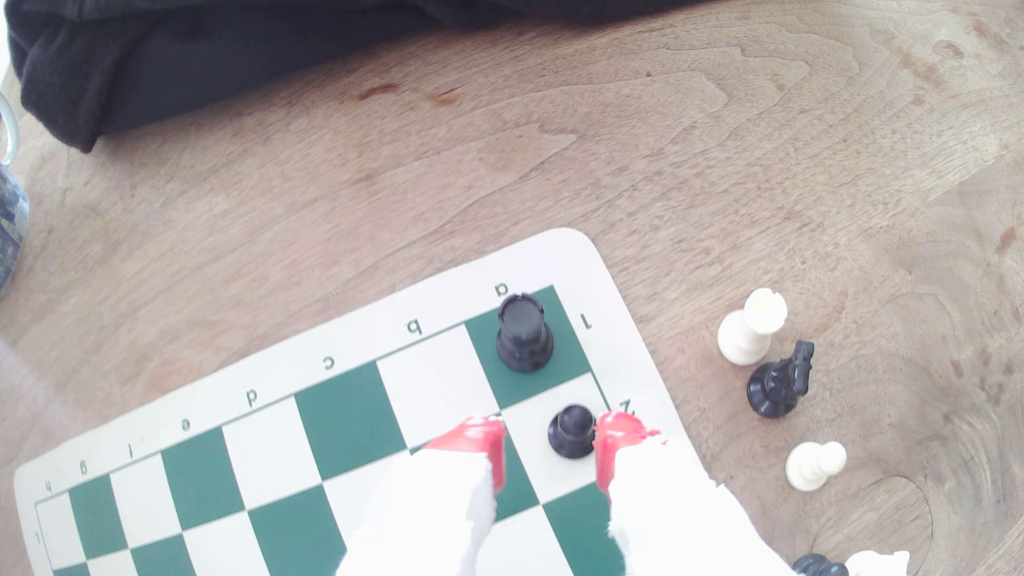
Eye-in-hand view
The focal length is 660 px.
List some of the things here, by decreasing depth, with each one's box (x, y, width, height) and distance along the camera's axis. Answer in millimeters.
1. green white chessboard: [15, 229, 670, 347]; 235 mm
2. white chess pawn: [717, 288, 71, 78]; 233 mm
3. black chess pawn: [548, 404, 48, 55]; 226 mm
4. black chess pawn: [747, 340, 67, 78]; 222 mm
5. black chess pawn: [496, 294, 58, 78]; 221 mm
6. white chess pawn: [786, 442, 61, 50]; 220 mm

